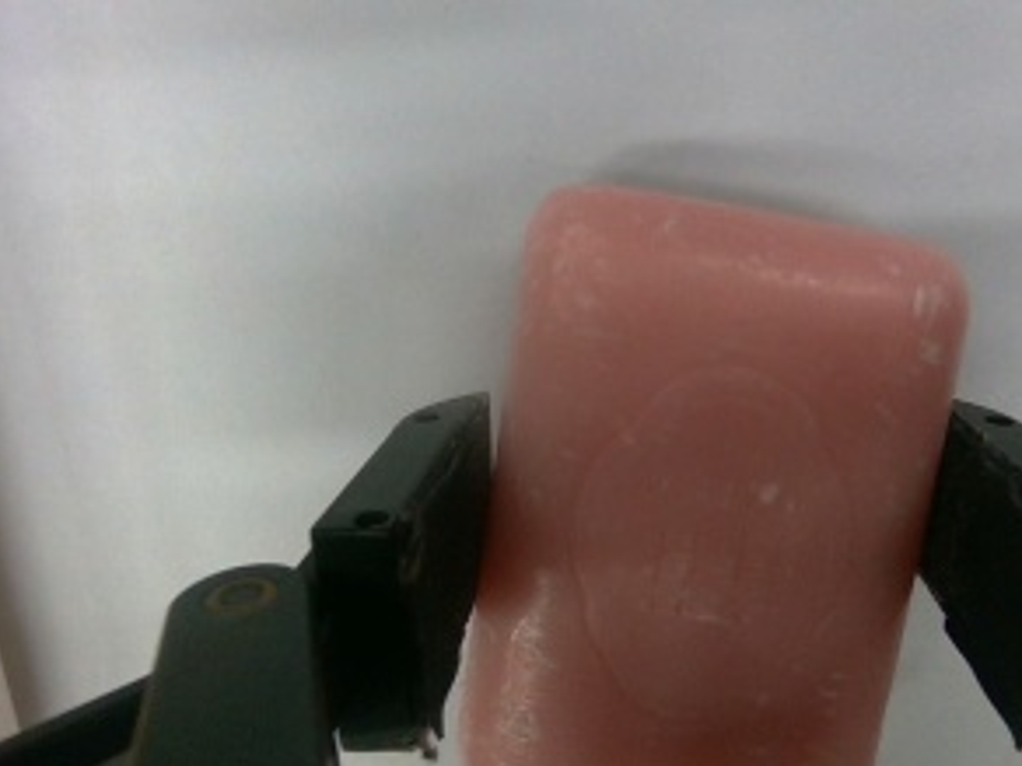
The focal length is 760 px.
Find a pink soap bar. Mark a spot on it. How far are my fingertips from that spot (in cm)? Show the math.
Where the fingertips would meet: at (684, 477), depth ~ 11.2 cm
Pink soap bar: at (736, 351), depth ~ 7.6 cm
Forward = object depth - fingertip depth = 7.6 - 11.2 = -3.6 cm
Right of the fingertips ~ 0.2 cm
Down from the fingertips ~ -1.5 cm
Distance = sqrt(forward**2 + right**2 + down**2) = sqrt((-3.6)**2 + 0.2**2 + (-1.5)**2) = 3.9 cm
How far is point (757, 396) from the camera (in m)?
0.08
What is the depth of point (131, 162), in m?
0.11
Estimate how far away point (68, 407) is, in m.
0.11
